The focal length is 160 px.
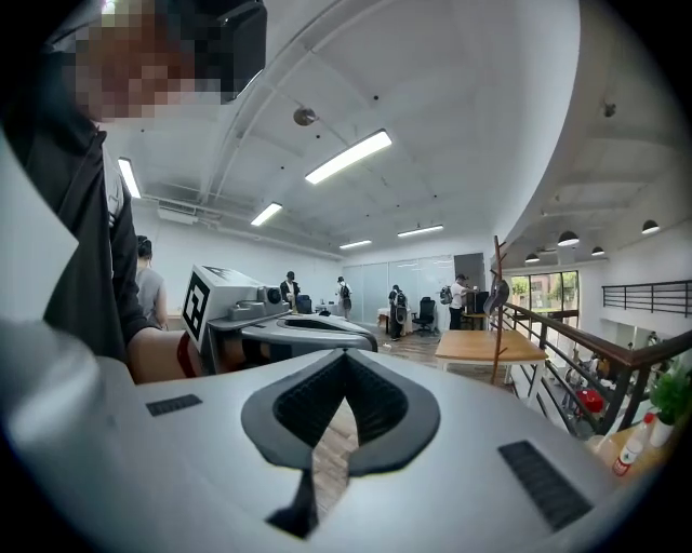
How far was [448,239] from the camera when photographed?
4503 millimetres

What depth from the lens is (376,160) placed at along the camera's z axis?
2.717m

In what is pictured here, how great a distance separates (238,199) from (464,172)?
5247 millimetres

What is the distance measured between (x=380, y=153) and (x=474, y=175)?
2139mm

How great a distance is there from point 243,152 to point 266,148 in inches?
16.83

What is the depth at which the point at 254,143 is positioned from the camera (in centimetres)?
200.0

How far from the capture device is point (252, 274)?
443.2 centimetres

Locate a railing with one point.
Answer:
[589, 358]

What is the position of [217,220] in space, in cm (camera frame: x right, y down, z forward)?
(-300.7, -122.0, 311.6)

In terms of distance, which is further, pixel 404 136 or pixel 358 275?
pixel 358 275

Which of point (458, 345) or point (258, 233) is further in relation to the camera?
point (258, 233)

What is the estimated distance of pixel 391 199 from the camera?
13.328 ft

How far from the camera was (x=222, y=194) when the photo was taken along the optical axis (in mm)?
3108

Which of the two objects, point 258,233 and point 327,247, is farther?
point 327,247

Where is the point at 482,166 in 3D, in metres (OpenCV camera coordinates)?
(2.718, -2.146, 2.371)

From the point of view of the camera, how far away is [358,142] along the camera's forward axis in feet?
4.634

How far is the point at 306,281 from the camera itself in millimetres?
5874

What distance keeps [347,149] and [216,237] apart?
165.14 inches

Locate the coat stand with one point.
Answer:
[497,308]
